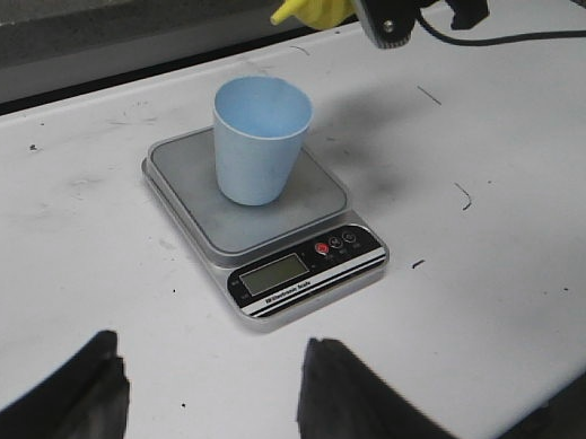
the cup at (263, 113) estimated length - 4in
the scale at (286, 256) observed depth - 18in
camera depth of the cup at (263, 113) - 18in
